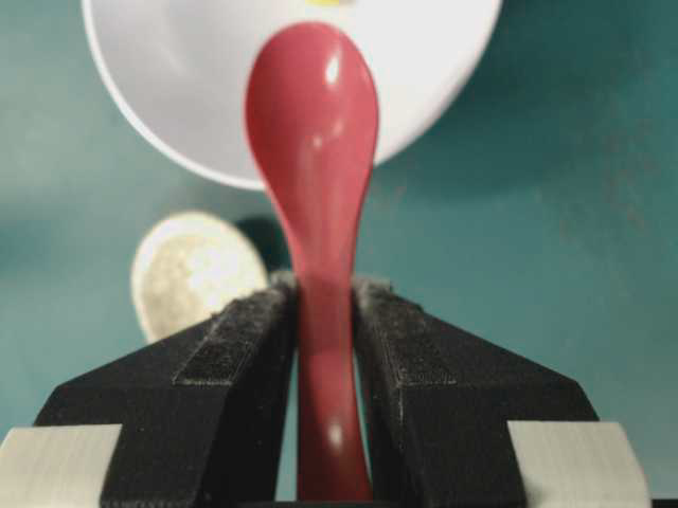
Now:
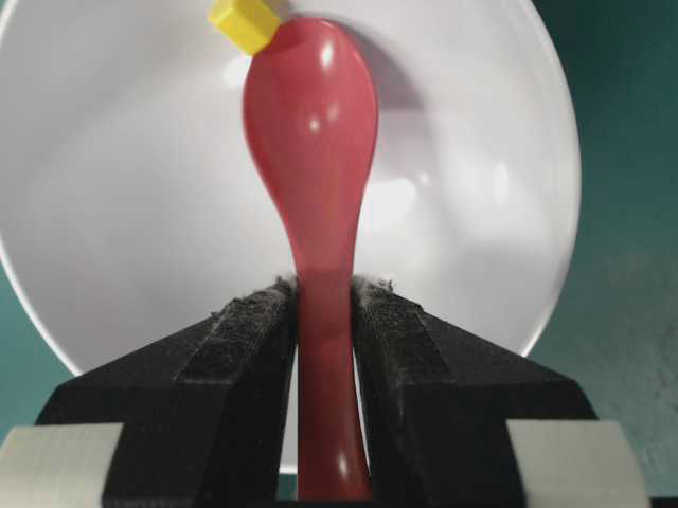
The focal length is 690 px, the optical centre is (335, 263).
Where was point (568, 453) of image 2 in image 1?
on the gripper
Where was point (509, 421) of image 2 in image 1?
on the gripper
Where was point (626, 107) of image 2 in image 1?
out of view
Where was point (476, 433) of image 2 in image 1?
on the gripper
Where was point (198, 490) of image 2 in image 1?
on the gripper
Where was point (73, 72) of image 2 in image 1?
out of view
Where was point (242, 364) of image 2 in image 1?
on the gripper
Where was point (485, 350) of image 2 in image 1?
on the gripper
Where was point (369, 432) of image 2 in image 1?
on the gripper
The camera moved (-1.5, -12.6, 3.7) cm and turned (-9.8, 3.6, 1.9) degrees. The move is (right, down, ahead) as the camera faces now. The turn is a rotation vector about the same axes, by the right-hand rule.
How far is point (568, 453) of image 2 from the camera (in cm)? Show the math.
In image 1: it moves with the camera, so can't triangulate
Depth by eye ~ 7.5 cm
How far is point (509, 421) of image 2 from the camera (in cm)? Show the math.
In image 1: it moves with the camera, so can't triangulate
Depth by eye ~ 7.9 cm
